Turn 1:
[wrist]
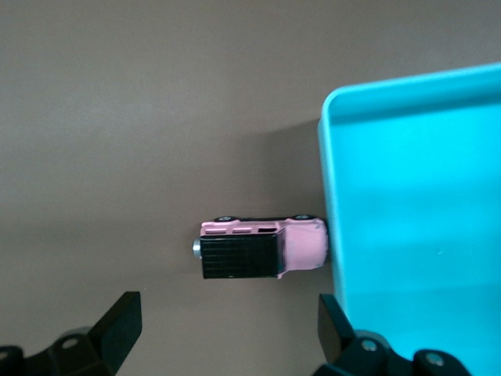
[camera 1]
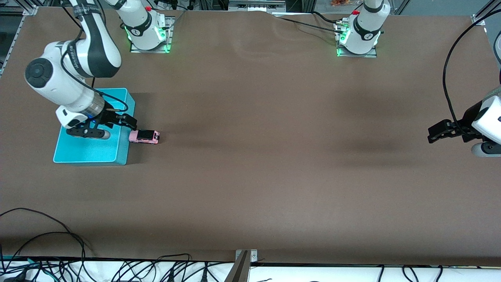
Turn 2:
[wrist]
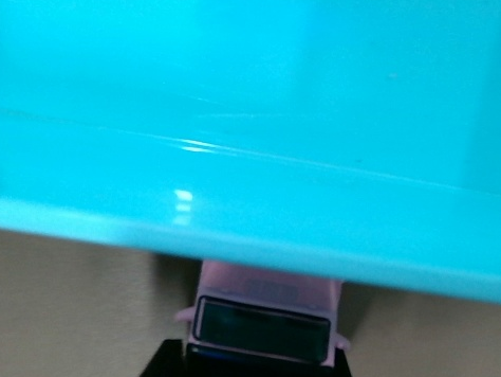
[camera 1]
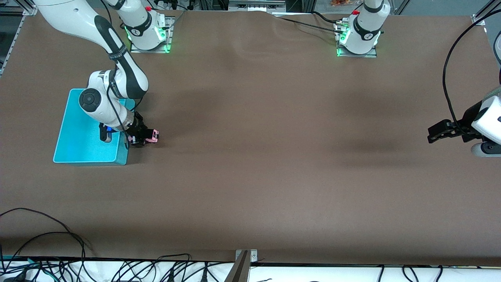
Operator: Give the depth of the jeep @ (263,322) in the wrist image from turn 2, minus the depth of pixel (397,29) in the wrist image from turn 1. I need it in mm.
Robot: -163 millimeters
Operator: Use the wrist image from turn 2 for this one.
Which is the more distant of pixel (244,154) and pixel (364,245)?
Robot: pixel (244,154)
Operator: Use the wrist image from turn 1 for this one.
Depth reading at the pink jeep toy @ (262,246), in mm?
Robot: 271 millimeters
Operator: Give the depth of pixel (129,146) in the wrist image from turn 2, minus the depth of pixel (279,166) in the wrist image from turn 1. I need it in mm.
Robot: -174 millimeters
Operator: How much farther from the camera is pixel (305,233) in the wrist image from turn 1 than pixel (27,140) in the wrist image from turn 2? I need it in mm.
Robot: 161 millimeters
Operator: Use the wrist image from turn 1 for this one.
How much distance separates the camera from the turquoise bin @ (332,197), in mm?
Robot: 227 millimeters
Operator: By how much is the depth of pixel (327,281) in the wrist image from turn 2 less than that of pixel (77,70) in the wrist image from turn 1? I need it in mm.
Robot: 183 millimeters
